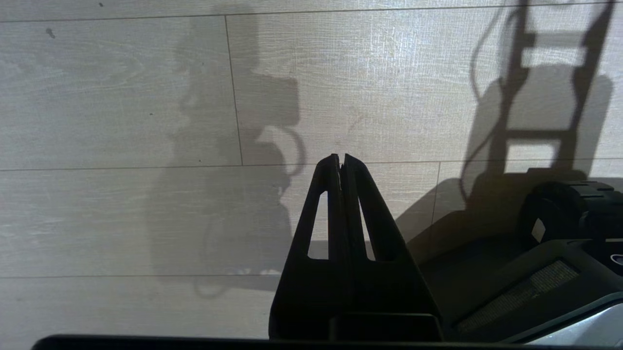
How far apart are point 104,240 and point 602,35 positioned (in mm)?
759

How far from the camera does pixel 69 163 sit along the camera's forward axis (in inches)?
18.14

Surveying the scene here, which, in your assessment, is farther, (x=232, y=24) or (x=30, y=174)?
(x=30, y=174)

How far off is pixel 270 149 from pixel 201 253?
218 millimetres

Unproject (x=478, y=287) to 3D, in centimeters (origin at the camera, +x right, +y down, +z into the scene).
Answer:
(16.9, 11.2, 32.2)

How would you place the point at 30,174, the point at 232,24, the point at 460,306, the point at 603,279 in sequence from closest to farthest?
the point at 603,279
the point at 460,306
the point at 232,24
the point at 30,174

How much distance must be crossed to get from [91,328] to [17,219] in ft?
0.80

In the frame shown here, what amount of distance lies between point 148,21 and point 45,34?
135 millimetres

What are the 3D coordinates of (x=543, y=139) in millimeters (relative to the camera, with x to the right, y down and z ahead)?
(320, -53, 436)

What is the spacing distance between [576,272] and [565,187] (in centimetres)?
17.9

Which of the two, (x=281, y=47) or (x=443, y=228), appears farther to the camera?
(x=443, y=228)

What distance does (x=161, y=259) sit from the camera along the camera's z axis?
526mm

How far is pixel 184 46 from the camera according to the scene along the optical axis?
15.61 inches

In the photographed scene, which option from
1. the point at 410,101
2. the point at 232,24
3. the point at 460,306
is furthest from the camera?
the point at 410,101

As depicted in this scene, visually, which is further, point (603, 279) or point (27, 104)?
point (27, 104)

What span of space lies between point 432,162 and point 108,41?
18.03 inches

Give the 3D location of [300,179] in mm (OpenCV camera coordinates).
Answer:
(-19, 2, 464)

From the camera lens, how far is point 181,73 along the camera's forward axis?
40.9 cm

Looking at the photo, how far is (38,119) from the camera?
436mm

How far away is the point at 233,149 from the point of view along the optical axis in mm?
448

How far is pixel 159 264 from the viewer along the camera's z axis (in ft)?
1.74

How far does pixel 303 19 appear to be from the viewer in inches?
15.06

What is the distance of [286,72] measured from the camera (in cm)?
40.7
